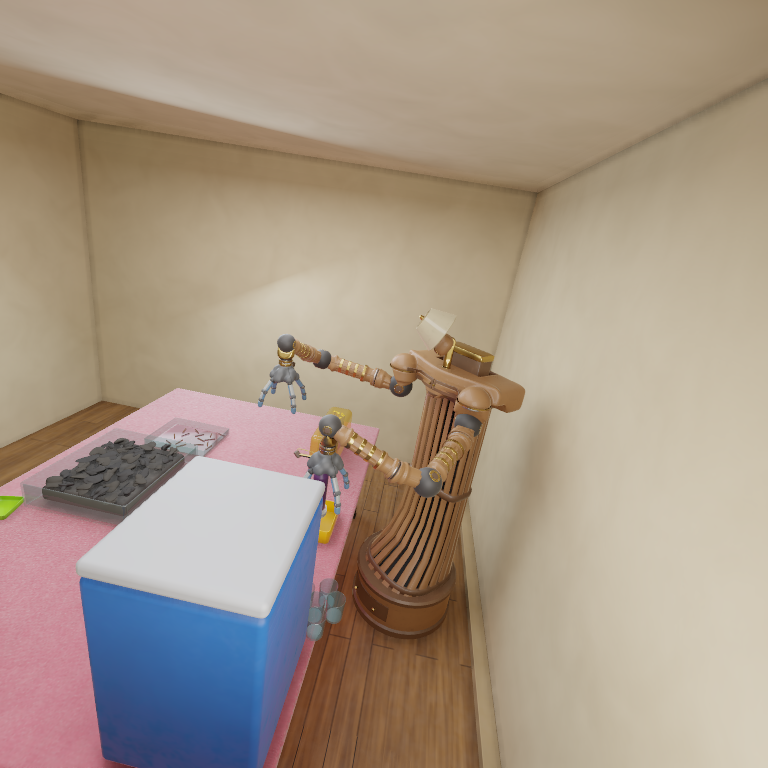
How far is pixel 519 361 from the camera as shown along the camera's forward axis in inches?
106.07

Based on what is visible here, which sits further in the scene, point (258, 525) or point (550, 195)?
point (550, 195)

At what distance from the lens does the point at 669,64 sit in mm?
964

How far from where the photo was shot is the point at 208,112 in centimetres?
228.8

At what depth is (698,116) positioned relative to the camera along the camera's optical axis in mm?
1198

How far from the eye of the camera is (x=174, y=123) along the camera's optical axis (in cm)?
279.9

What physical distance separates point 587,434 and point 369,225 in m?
2.518

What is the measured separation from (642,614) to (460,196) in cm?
298.5

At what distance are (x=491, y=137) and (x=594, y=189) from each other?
0.559 m

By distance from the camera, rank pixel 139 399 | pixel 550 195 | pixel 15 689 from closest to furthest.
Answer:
pixel 15 689 < pixel 550 195 < pixel 139 399

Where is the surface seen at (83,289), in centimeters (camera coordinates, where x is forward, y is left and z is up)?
(373.2, 277.1, 87.1)

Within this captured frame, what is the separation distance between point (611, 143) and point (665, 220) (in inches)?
22.89

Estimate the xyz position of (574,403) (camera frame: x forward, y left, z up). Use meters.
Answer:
(1.685, -0.793, -0.081)

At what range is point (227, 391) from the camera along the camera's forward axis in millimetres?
4007

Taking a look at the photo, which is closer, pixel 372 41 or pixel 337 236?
pixel 372 41

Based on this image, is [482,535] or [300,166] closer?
[482,535]

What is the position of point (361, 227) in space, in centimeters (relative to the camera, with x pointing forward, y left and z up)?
(335.1, 18.6, 129.6)

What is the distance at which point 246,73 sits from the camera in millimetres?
1530

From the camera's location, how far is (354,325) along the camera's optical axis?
3630mm

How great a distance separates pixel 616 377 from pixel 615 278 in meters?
0.414

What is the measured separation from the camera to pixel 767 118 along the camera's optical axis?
92.7cm

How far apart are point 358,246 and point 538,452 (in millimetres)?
2271

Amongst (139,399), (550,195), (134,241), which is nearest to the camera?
(550,195)
